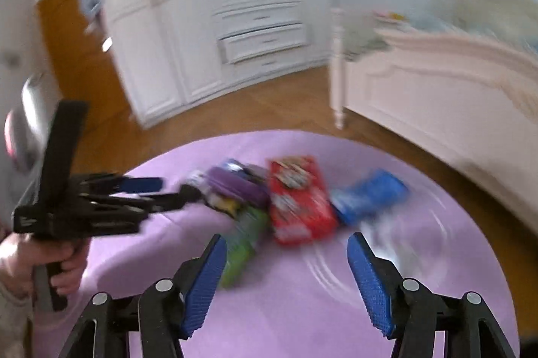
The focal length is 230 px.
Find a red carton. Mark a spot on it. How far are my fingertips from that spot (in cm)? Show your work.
Where the fingertips would meet: pixel (286, 247), depth: about 12.9 cm
Red carton: pixel (302, 214), depth: about 20.3 cm
Forward = object depth - fingertip depth = 20.3 - 12.9 = 7.4 cm
Right of the fingertips: about 1.4 cm
Down from the fingertips: about -0.9 cm
Straight-line distance = sqrt(forward^2 + right^2 + down^2) = sqrt(7.4^2 + 1.4^2 + (-0.9)^2) = 7.6 cm
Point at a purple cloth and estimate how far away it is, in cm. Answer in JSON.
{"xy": [287, 346], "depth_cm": 14.9}
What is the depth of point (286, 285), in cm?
18.8
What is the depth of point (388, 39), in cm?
77.3
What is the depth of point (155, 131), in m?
1.731
